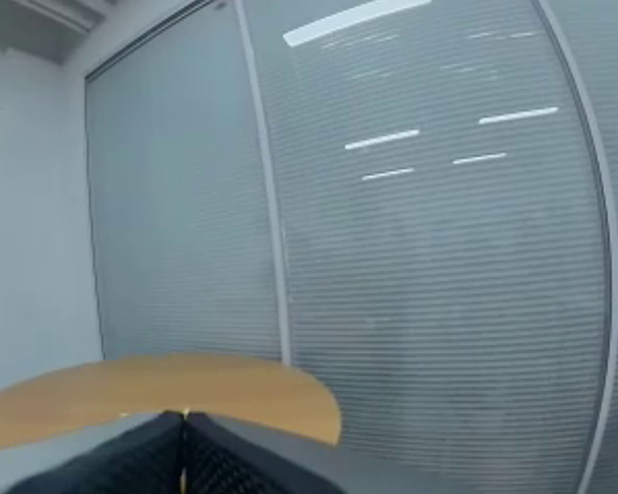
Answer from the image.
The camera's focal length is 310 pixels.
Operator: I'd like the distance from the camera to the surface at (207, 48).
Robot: Looks like 50.3in.
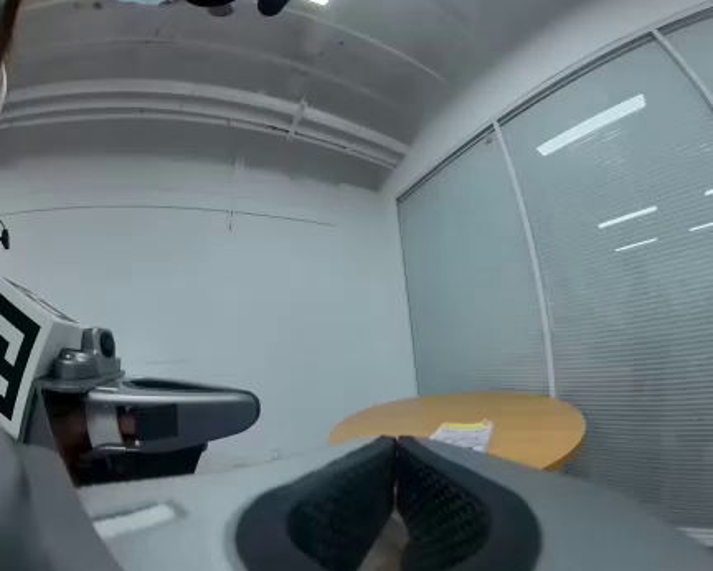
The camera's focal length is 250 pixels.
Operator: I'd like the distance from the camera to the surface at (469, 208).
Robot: Looks like 61.1in.
